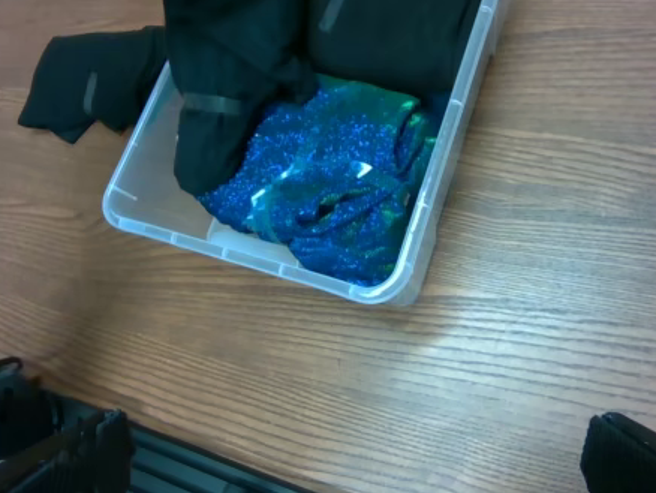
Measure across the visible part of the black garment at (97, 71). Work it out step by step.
True size ≈ 15.4 cm
Endpoints: (72, 143), (111, 33)
Size in pixels = sqrt((111 - 72)^2 + (143 - 33)^2) = 117 px
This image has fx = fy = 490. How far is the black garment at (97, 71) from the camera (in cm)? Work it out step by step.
Depth = focal length * true size / size in pixels = 490 * 15.4 / 117 = 64.5 cm
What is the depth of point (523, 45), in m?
0.489
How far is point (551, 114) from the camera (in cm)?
46.0
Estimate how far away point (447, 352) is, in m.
0.428
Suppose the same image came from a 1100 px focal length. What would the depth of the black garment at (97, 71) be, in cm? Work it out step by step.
Depth = focal length * true size / size in pixels = 1100 * 15.4 / 117 = 144.8 cm
